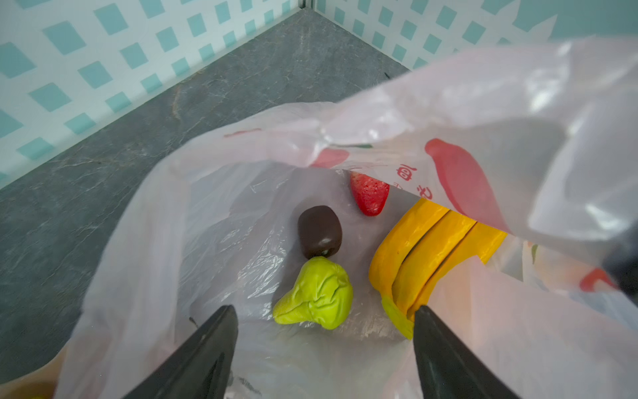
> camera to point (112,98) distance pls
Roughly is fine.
36 centimetres.
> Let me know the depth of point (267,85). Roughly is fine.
It's roughly 42 centimetres from the lens.
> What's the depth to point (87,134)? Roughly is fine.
About 35 centimetres.
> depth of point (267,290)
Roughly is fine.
Roughly 27 centimetres.
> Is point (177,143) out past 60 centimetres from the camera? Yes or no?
No
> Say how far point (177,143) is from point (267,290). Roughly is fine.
It comes to 25 centimetres.
